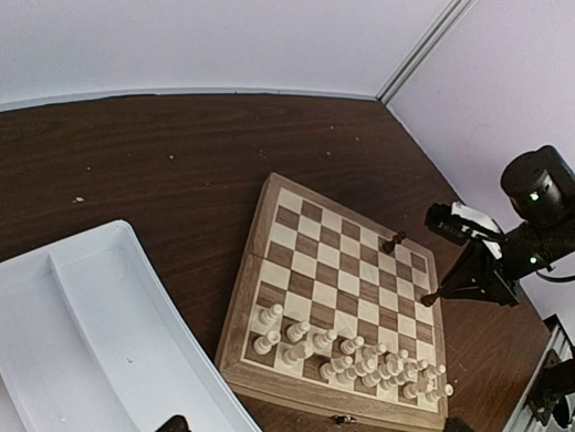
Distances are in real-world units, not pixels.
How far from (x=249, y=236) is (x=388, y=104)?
69.2 cm

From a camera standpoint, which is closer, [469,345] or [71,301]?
[71,301]

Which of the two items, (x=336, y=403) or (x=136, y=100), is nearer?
(x=336, y=403)

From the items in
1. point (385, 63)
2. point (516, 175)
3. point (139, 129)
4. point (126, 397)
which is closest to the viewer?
point (126, 397)

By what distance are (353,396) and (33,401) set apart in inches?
12.06

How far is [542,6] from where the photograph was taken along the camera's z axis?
1.981 feet

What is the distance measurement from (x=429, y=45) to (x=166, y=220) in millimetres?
777

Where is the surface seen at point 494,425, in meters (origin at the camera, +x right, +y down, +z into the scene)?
(0.305, 0.307, 0.430)

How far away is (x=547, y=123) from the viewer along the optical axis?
65.9 cm

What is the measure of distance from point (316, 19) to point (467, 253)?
0.484 m

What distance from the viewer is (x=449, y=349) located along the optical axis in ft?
1.592

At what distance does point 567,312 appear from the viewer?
0.683m

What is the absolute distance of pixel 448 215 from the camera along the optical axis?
38.2cm

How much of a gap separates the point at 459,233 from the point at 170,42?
1.569 feet

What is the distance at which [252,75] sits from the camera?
66.3 centimetres

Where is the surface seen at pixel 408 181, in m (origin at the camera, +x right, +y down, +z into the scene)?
(0.242, -0.072, 0.719)

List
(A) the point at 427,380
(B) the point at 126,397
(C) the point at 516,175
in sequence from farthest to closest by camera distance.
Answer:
(A) the point at 427,380, (C) the point at 516,175, (B) the point at 126,397

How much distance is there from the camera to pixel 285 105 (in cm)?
67.9

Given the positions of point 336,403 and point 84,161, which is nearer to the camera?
point 336,403

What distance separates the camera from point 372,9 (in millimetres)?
664

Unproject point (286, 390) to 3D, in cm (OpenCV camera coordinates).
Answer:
(-0.2, 16.3, 32.4)

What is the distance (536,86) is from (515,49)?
101 millimetres

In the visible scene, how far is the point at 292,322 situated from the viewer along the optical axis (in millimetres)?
374
